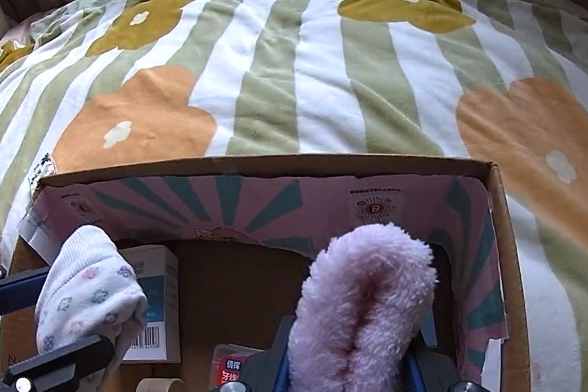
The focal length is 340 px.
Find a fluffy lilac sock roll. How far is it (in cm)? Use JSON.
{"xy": [368, 290], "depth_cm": 9.4}
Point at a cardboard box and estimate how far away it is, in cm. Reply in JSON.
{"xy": [240, 285], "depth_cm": 23.6}
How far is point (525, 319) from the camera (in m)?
0.12
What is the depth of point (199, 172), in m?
0.17
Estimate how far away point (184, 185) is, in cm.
17.8
